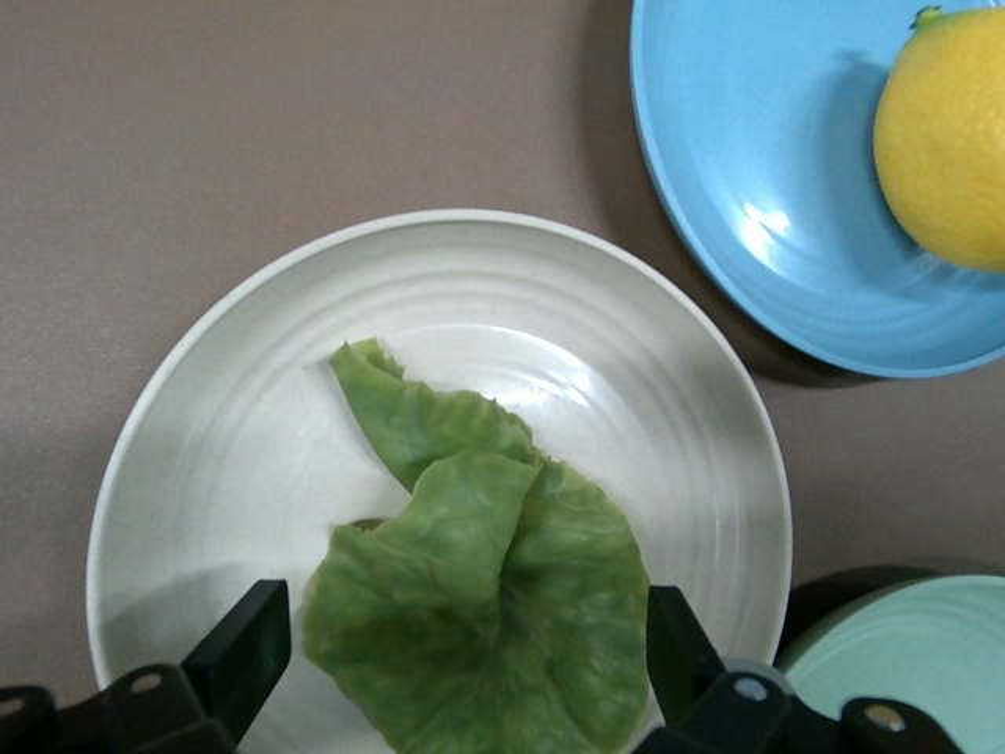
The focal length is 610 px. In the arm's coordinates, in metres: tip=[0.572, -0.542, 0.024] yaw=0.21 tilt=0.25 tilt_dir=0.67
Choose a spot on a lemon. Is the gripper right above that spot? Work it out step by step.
Lemon: at (939, 113)
Spot straight below the gripper: (468, 612)
Offset right in the image: about 0.145 m
Offset up in the image: about 0.141 m
Image right, in the arm's axes = (cos(yaw), sin(yaw)) = (cos(0.21), sin(0.21)) = (0.978, 0.208)
Image up, in the arm's axes = (-sin(yaw), cos(yaw)) = (-0.208, 0.978)
Move = offset right * image right + offset up * image up = 0.145 * (0.978, 0.208) + 0.141 * (-0.208, 0.978) = (0.112, 0.168) m
Target = tip + move = (0.572, -0.542) + (0.112, 0.168) = (0.684, -0.374) m
Distance to move = sqrt(0.112^2 + 0.168^2) = 0.202 m
Lined up (within 0.02 m)? 0.202 >= 0.02, so no
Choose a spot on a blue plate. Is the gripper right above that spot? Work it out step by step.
Blue plate: at (756, 93)
Spot straight below the gripper: (468, 612)
Offset right in the image: about 0.108 m
Offset up in the image: about 0.162 m
Image right, in the arm's axes = (cos(yaw), sin(yaw)) = (cos(0.21), sin(0.21)) = (0.978, 0.208)
Image up, in the arm's axes = (-sin(yaw), cos(yaw)) = (-0.208, 0.978)
Move = offset right * image right + offset up * image up = 0.108 * (0.978, 0.208) + 0.162 * (-0.208, 0.978) = (0.072, 0.181) m
Target = tip + move = (0.572, -0.542) + (0.072, 0.181) = (0.644, -0.361) m
Distance to move = sqrt(0.072^2 + 0.181^2) = 0.195 m
Lined up (within 0.02 m)? 0.195 >= 0.02, so no
